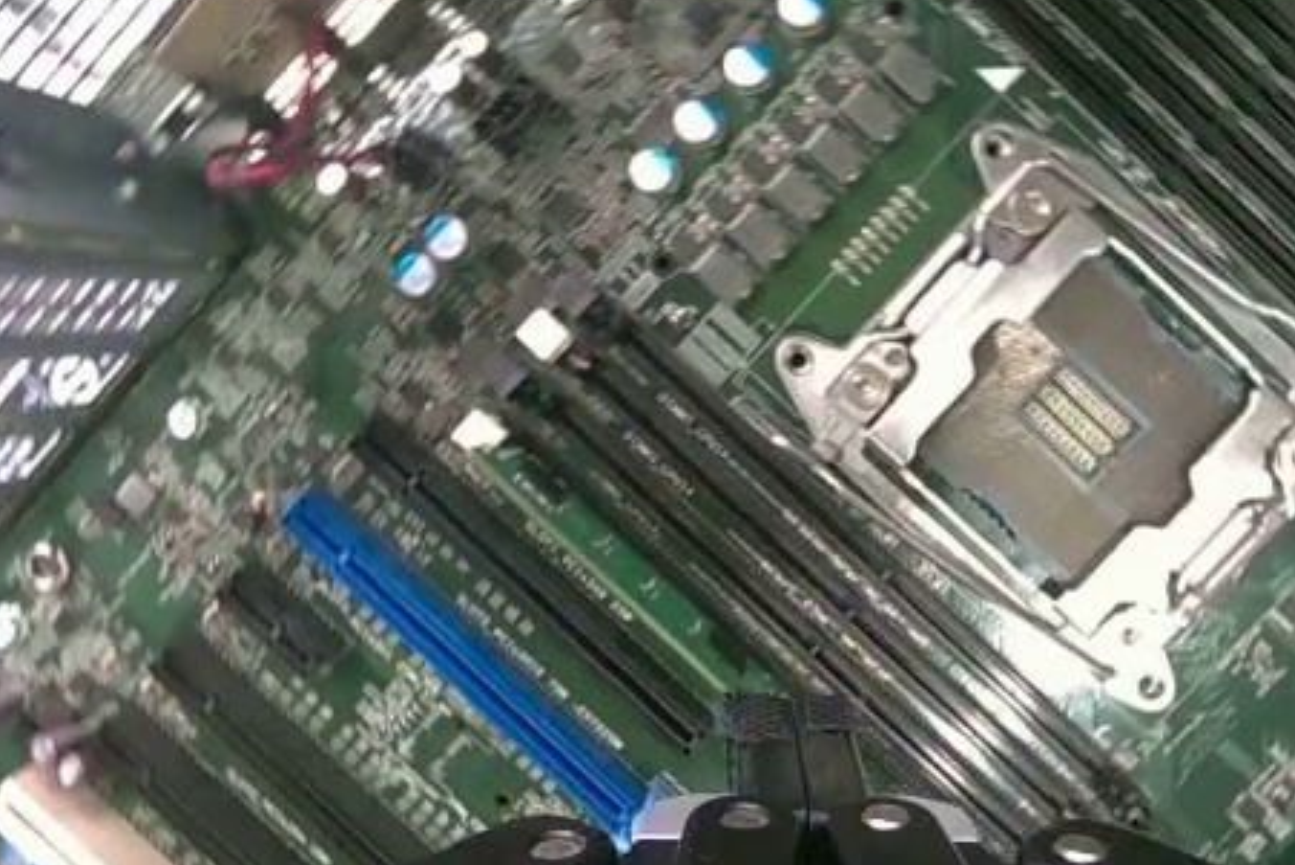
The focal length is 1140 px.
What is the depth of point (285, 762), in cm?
23.0
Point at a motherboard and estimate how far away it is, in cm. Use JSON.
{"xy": [865, 257], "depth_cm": 22.0}
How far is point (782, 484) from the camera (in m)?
0.218
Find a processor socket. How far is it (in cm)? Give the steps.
Position in the image: (1075, 415)
Opposite edges: (925, 263), (1245, 565)
Span in pixels = √((1245 - 925)² + (565 - 263)²) = 440 px
Real span ≈ 8.4 cm
Distance = focal length · real span / span in pixels = 1140 · 8.4 / 440 = 21.8 cm
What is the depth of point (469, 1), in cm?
22.1
